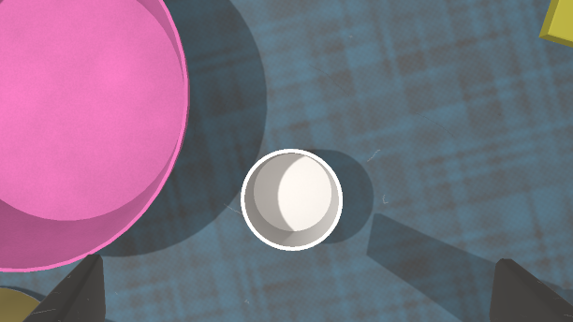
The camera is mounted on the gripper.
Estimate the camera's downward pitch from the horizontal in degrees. 85
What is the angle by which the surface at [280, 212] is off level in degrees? 0
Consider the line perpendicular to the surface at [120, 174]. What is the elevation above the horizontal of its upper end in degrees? 90
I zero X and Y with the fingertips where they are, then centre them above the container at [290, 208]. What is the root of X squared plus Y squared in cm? 0.6
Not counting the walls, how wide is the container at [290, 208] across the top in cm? 3.6
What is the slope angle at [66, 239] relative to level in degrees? 76
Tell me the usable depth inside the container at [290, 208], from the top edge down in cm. 2.1
